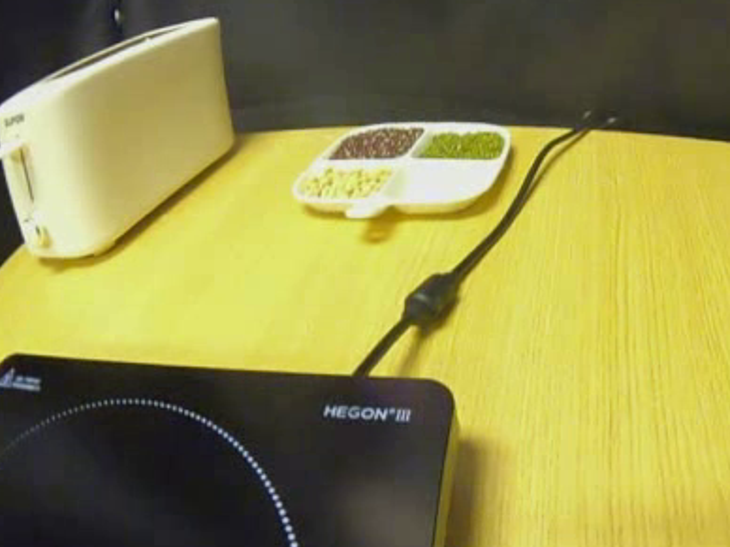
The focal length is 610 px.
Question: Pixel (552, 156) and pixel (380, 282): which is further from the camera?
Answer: pixel (552, 156)

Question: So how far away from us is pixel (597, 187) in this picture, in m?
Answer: 0.427

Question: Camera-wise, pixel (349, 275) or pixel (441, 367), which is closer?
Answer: pixel (441, 367)

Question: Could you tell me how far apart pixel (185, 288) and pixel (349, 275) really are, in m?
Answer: 0.124

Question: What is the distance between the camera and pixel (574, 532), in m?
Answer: 0.197

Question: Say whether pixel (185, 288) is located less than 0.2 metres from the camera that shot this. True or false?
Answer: False

